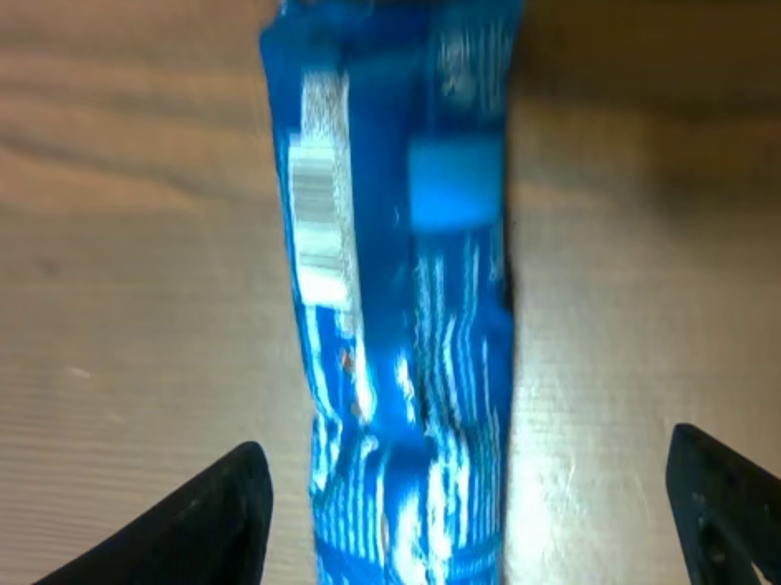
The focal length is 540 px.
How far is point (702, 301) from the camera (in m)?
0.139
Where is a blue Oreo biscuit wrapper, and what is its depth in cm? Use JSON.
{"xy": [384, 66], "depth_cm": 10.4}
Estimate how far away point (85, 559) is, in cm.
6.0
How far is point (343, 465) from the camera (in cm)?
14.0
